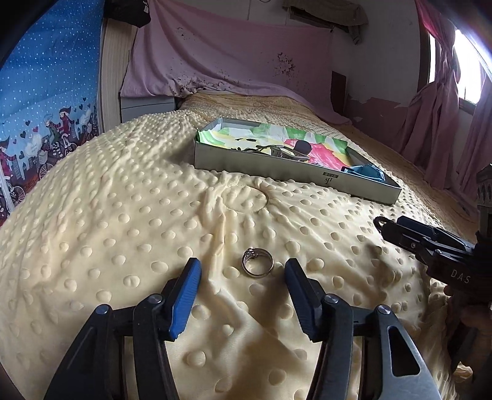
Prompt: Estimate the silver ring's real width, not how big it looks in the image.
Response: 2.2 centimetres

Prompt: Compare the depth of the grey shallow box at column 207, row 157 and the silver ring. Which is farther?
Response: the grey shallow box

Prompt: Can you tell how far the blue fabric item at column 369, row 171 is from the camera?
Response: 27.5 centimetres

